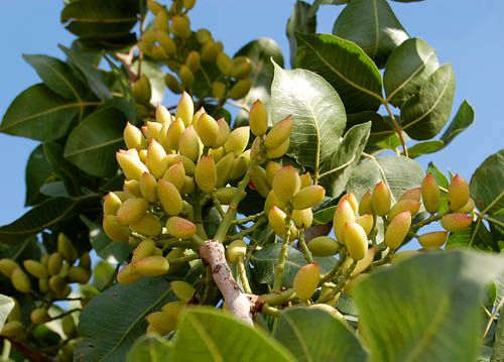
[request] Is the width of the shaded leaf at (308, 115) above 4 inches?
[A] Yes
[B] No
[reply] [B] No
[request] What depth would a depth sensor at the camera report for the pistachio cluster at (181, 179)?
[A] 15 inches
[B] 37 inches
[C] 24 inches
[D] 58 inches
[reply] [C] 24 inches
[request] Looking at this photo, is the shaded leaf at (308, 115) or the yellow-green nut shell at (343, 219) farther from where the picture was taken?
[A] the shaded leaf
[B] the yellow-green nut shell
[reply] [A] the shaded leaf
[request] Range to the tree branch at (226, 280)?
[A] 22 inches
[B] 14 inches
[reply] [A] 22 inches
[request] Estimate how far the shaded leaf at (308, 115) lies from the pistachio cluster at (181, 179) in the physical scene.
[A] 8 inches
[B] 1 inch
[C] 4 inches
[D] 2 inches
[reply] [C] 4 inches
